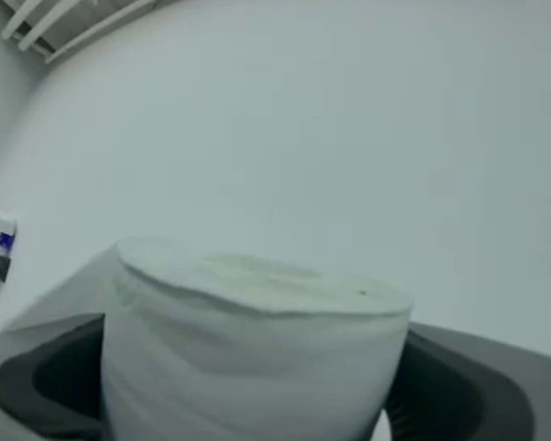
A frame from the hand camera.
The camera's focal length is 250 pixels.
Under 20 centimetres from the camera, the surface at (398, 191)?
No
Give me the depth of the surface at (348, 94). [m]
0.481 metres
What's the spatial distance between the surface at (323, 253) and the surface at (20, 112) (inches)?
103.0 inches
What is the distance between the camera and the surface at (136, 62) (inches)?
34.5 inches
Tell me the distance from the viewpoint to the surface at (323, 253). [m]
0.388 metres
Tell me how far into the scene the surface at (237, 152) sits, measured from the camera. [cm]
50.6 centimetres
